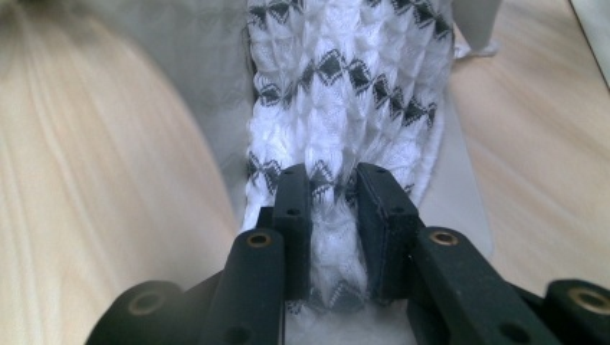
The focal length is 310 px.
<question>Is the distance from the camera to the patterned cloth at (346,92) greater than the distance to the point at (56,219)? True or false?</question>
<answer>False</answer>
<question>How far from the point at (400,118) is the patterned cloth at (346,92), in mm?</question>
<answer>Approx. 23 millimeters</answer>
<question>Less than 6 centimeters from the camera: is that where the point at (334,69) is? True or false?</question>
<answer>False</answer>
